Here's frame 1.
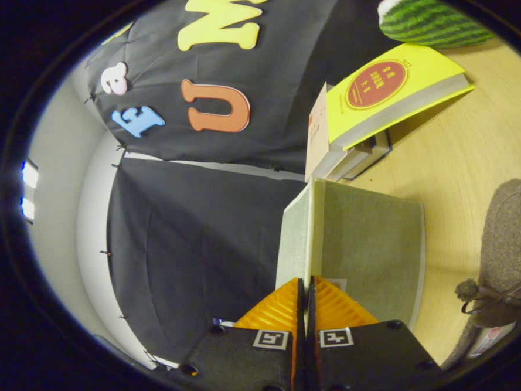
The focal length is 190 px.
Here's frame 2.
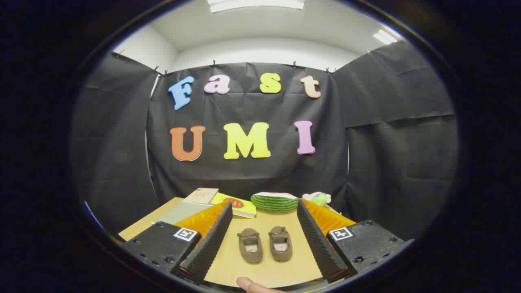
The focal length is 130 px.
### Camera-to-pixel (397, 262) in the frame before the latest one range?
169 mm

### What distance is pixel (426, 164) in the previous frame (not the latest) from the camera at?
204 mm

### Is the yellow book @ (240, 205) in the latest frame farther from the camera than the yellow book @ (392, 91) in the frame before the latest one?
yes

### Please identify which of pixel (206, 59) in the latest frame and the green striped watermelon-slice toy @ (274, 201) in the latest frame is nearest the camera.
the green striped watermelon-slice toy @ (274, 201) in the latest frame

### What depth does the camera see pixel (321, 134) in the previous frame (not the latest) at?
390 mm

